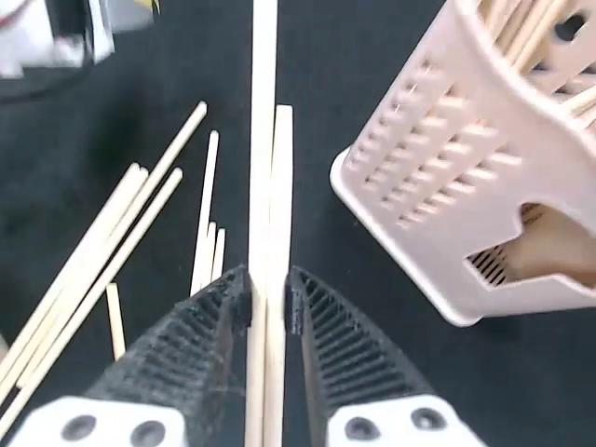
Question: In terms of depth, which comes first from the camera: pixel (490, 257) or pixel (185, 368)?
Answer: pixel (185, 368)

